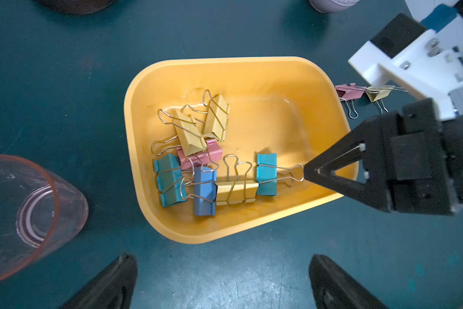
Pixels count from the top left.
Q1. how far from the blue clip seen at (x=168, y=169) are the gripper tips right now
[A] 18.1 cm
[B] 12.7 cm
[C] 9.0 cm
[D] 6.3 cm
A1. [B]

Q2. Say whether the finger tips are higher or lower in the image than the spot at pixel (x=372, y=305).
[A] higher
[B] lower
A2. [A]

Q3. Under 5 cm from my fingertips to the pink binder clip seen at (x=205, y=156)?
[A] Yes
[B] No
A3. [B]

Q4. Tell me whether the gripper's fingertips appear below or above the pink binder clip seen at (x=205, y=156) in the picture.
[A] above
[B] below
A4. [B]

